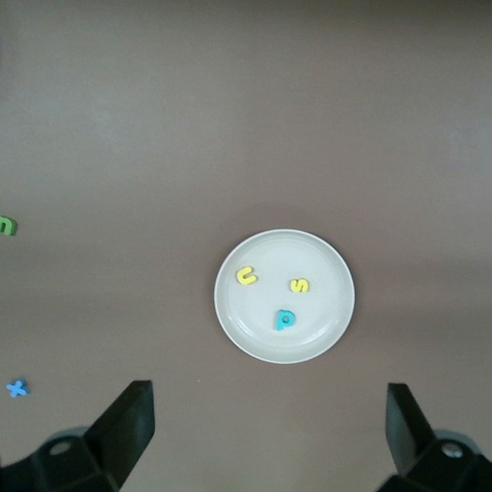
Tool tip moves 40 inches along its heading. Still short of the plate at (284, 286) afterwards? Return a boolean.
False
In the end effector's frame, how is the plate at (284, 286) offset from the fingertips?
0.3 inches to the left / 1.7 inches down / 16.2 inches forward
